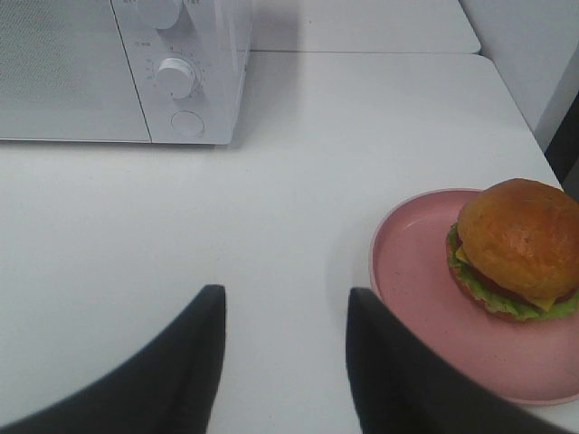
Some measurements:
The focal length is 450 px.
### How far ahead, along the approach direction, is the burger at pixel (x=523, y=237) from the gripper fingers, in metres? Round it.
0.20 m ahead.

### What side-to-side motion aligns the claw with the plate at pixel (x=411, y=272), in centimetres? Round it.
Around 12 cm to the right.

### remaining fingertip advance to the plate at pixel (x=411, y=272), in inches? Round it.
Around 10 in forward.

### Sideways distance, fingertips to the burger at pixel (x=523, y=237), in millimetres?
175 mm to the right, roughly.

